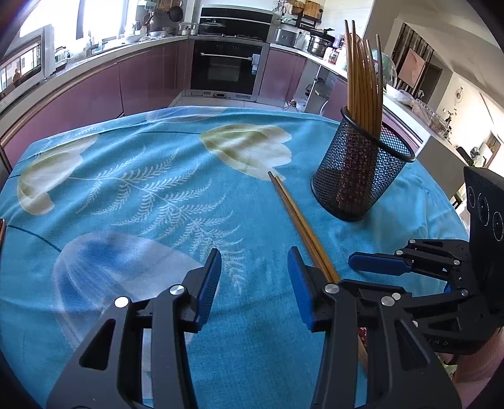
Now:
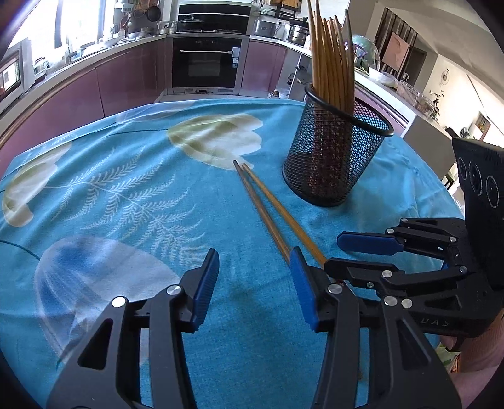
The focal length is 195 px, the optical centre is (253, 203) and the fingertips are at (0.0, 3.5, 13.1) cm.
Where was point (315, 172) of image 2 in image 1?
[343, 189]
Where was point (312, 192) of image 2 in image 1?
[338, 206]
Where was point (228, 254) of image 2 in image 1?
[264, 260]
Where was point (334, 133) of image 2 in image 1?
[362, 154]
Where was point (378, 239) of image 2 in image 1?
[387, 260]
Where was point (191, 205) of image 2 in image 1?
[228, 211]
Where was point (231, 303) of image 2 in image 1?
[266, 305]
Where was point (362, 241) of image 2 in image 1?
[372, 262]
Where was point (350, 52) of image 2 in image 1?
[381, 79]
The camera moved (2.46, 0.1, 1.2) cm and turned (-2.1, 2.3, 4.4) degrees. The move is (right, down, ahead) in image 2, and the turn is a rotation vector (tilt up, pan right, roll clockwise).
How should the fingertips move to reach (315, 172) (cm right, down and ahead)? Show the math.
Match in image 1: (343, 189)
Lens distortion: too large to triangulate
Estimated depth: about 16.8 cm
Right of the camera: about 5.5 cm
Down from the camera: about -2.8 cm
Offset = (right, down, depth) - fingertips = (5.5, -2.8, 16.8) - (0.0, 3.5, 13.1) = (5.5, -6.3, 3.7) cm
Would the fingertips close on that exact spot? no
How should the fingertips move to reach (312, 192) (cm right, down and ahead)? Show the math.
Match in image 1: (338, 206)
Lens distortion: too large to triangulate
Estimated depth: about 18.1 cm
Right of the camera = (x - centre x) * depth / focal length = (312 - 253) * 18.1 / 195 = 5.5 cm
Down from the camera = (y - centre y) * depth / focal length = (192 - 203) * 18.1 / 195 = -1.0 cm
Offset = (right, down, depth) - fingertips = (5.5, -1.0, 18.1) - (0.0, 3.5, 13.1) = (5.5, -4.5, 5.0) cm
Would the fingertips close on that exact spot? no
